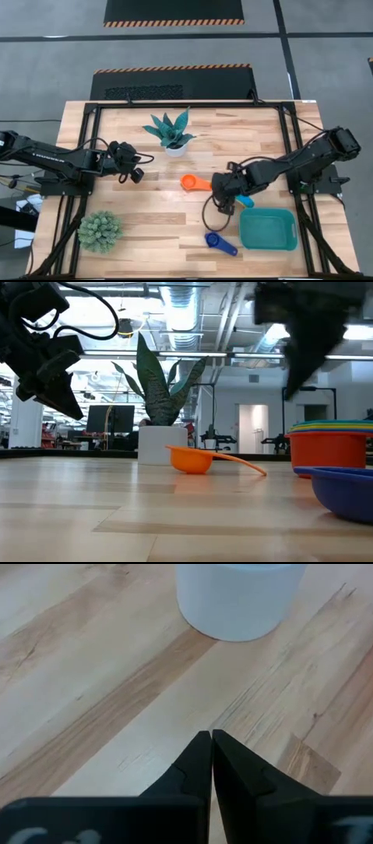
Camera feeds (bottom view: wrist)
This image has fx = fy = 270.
<question>am i left of the pot @ <238, 582></question>
<answer>Yep.</answer>
<question>Quick check: fingertips to the pot @ <238, 582>, along the approach axis, how far? (in m) Roughly is fine. Reply in plain English.</question>
<answer>Along the tool axis, the pot @ <238, 582> sits beyond the tool tip by 0.09 meters.</answer>
<question>Up-down offset from the TCP line to the pot @ <238, 582>, per the wrist camera? (in m) Roughly is fine. Reply in plain English.</question>
<answer>In the gripper's frame, the pot @ <238, 582> sits relative to its pointing line, up or down, at 0.06 meters up.</answer>
